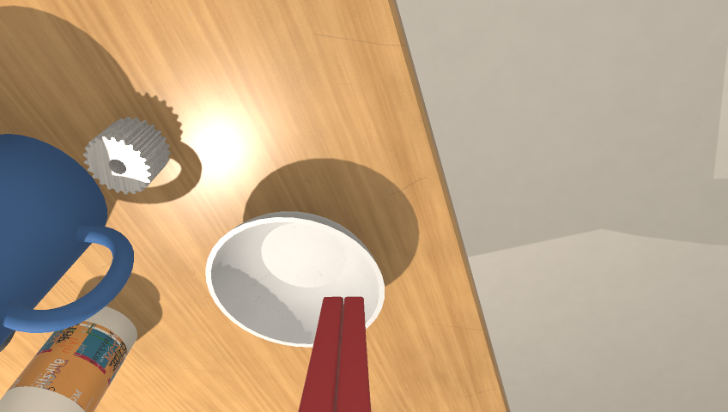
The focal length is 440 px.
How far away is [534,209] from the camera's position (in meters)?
1.22

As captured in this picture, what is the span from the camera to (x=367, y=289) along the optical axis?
25.8 cm

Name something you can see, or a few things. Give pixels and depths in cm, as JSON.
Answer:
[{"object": "bottle", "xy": [73, 366], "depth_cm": 27.0}, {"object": "gear", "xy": [130, 149], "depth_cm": 20.8}, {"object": "bowl", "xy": [290, 275], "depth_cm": 27.4}]

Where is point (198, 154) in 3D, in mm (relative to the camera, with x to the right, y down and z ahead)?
(-88, -28, 233)

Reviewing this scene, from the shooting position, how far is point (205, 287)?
11.44 inches

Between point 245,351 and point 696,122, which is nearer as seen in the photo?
point 245,351

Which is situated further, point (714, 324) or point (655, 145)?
point (714, 324)

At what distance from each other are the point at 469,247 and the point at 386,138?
1.14 metres

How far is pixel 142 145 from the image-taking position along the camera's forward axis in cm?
21.3

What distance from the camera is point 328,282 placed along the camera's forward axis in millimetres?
276

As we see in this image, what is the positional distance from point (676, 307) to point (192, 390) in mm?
1548

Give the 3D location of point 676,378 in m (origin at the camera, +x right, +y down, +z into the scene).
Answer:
(1.134, 0.629, 1.600)

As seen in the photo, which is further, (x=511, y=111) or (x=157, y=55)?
(x=511, y=111)

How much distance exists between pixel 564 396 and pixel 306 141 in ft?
6.06

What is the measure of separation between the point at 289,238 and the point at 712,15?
3.604 ft

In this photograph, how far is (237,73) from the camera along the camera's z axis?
20.7 centimetres

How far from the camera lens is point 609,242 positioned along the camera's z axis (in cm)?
126.8

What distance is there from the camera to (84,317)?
196mm
